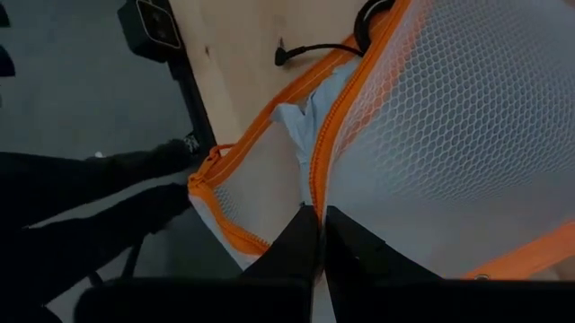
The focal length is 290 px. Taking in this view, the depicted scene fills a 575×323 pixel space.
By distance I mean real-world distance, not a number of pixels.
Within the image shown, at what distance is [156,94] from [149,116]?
0.102 metres

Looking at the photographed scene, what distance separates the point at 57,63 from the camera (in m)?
1.420

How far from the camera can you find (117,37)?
1.300 meters

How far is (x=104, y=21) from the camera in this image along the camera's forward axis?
4.309ft

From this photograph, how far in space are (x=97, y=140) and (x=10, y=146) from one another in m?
0.633

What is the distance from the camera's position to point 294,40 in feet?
0.898

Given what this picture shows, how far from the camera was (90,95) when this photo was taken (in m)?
1.377

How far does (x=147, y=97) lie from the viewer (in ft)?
4.190

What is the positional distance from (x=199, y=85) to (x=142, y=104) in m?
1.143

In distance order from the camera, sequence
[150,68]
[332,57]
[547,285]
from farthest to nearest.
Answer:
[150,68], [332,57], [547,285]

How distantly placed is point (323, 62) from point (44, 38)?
1.787 m

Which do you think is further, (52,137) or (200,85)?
(52,137)

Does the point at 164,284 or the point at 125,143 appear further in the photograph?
the point at 125,143

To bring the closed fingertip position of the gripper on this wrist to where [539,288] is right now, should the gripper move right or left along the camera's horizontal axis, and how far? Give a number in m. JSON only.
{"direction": "right", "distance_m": 0.019}

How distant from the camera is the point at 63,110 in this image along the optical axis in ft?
4.718

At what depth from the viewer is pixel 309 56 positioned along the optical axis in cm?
27.1

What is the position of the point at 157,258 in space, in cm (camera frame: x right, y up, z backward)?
(-60.5, -43.8, -132.2)

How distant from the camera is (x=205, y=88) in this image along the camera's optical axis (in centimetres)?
30.8

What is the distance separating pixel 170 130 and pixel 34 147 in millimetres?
881

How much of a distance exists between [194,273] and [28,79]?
132.6cm

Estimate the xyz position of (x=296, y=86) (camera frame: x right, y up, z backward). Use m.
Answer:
(0.006, 0.070, -0.266)

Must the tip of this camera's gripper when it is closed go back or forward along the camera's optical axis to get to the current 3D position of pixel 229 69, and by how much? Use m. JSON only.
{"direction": "forward", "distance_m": 0.188}

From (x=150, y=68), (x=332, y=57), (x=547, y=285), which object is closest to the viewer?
(x=547, y=285)

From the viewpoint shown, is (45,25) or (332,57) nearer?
(332,57)

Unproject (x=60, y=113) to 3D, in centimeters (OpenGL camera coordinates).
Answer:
(-115.3, 24.9, -144.6)

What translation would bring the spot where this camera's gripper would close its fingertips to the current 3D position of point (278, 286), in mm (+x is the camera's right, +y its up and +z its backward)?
(-12, 4, 74)

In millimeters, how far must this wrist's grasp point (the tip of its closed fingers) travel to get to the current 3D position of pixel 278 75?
202
